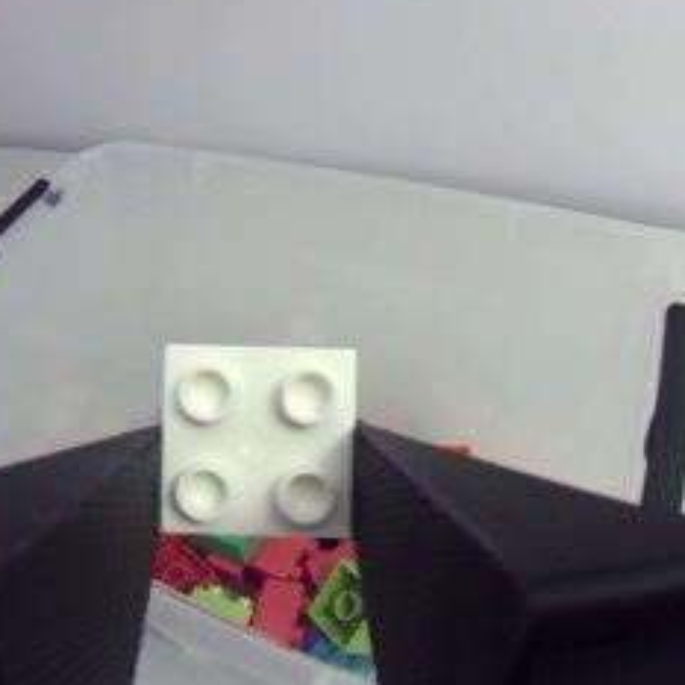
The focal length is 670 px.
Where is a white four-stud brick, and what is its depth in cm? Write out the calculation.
Location: (266, 468)
Opposite edges: (260, 348), (260, 536)
Span in the image = 536 − 348 = 188 px
Real span ≈ 3.1 cm
Distance = focal length × real span / span in the image = 670 × 3.1 / 188 = 11.0 cm
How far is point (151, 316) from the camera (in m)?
0.37
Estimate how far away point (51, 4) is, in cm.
58.8
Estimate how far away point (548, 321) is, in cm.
25.3
